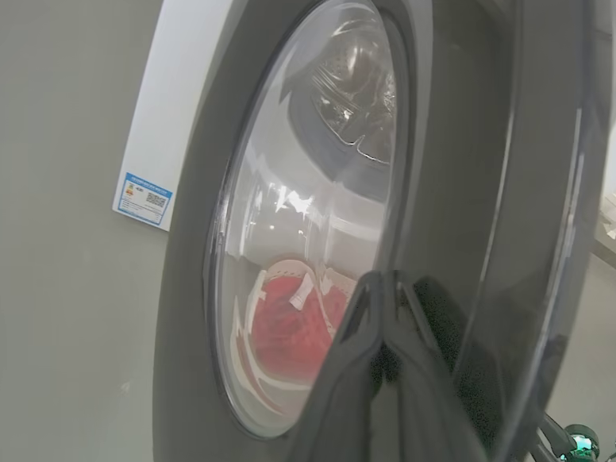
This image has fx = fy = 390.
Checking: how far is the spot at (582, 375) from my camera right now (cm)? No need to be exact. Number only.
114

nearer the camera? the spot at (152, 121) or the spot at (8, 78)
spot at (152, 121)

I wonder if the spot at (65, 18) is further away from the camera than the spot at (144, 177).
Yep.

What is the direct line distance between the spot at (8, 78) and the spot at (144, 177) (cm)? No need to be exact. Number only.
40

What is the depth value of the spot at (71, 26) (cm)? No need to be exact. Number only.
93

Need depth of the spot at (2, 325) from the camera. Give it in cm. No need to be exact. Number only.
64

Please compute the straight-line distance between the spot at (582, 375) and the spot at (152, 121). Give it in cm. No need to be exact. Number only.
138

